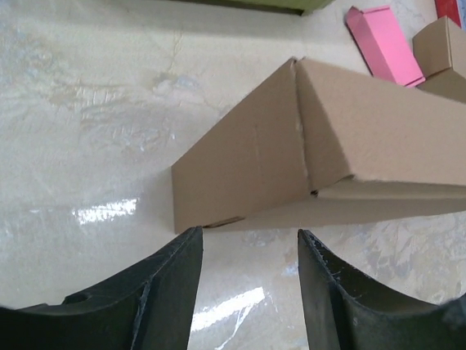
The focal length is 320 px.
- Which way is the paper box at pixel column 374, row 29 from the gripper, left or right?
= right
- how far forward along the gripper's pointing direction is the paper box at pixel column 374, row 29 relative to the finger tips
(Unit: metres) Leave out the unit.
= 0.383
